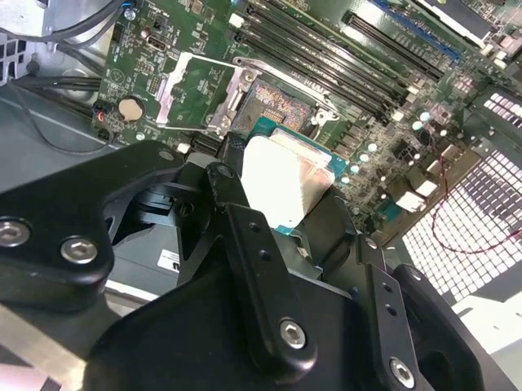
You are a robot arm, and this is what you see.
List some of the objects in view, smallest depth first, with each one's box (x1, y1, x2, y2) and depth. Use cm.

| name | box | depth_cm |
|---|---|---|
| black cable | [0, 0, 126, 42] | 20.2 |
| black RAM slot | [250, 24, 391, 110] | 24.5 |
| black RAM slot | [242, 32, 387, 119] | 24.7 |
| black RAM slot | [248, 11, 400, 105] | 24.9 |
| black RAM slot | [344, 14, 444, 81] | 25.0 |
| black RAM slot | [247, 2, 405, 99] | 25.3 |
| black cable | [7, 81, 114, 156] | 26.4 |
| green computer motherboard | [93, 0, 522, 231] | 26.5 |
| black cable | [59, 8, 124, 49] | 26.5 |
| black cable | [12, 77, 101, 87] | 27.5 |
| black cable | [56, 44, 104, 75] | 27.5 |
| black cable | [21, 86, 92, 120] | 29.5 |

